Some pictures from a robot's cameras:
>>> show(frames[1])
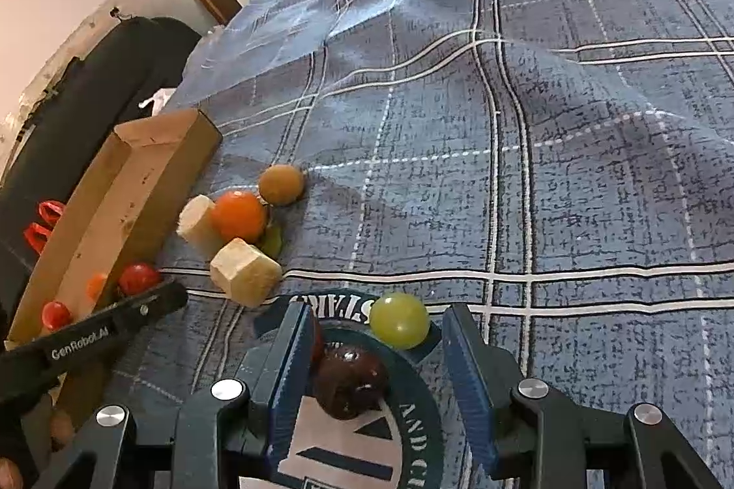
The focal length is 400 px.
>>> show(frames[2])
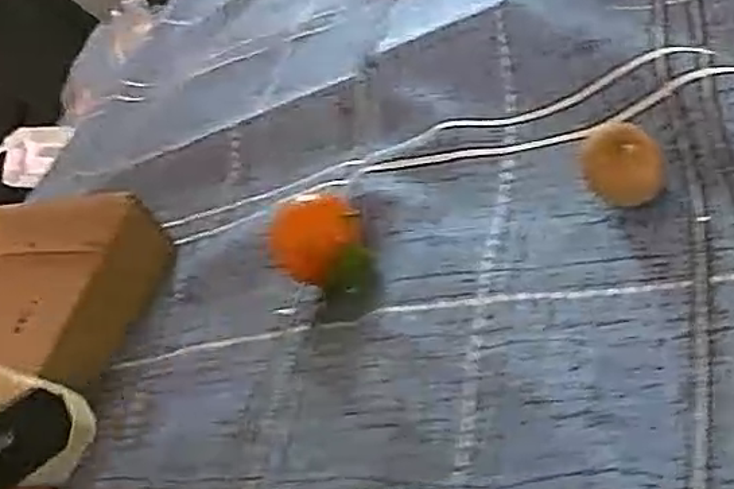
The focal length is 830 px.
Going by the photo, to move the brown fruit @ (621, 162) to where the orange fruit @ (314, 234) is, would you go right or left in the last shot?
left

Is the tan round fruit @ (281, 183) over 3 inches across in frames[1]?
nope

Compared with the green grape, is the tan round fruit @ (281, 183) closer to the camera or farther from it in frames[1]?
farther

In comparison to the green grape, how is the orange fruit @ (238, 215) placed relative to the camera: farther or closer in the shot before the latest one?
farther

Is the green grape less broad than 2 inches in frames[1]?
yep

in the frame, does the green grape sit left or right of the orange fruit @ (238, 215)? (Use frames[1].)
right

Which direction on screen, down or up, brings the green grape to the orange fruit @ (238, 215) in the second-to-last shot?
up

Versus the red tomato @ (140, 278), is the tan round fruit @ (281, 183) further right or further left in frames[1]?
right

